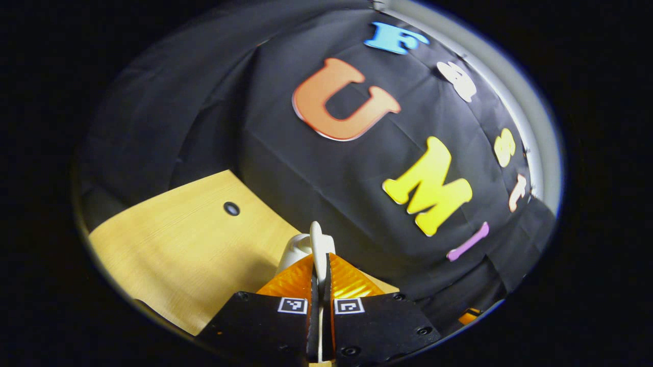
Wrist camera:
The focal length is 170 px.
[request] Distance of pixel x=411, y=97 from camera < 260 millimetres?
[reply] No.
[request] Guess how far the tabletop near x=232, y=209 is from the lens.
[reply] About 373 millimetres.
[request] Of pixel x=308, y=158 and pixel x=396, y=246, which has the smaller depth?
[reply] Pixel x=308, y=158.
